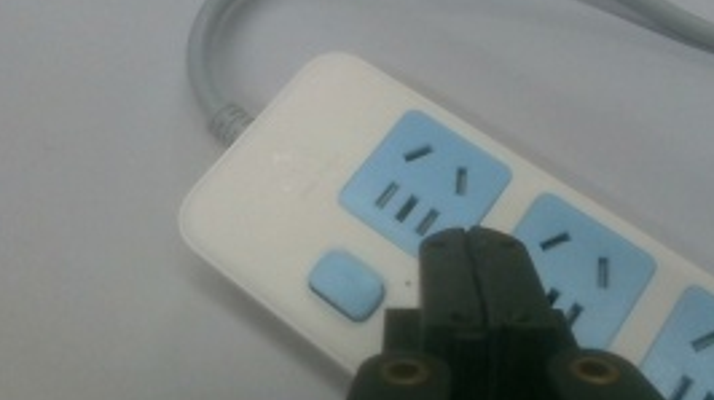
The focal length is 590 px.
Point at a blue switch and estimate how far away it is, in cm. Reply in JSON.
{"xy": [344, 283], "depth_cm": 14.3}
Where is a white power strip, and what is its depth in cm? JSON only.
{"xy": [581, 269], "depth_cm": 14.3}
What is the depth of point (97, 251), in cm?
17.9
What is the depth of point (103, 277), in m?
0.177
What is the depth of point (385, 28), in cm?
20.4
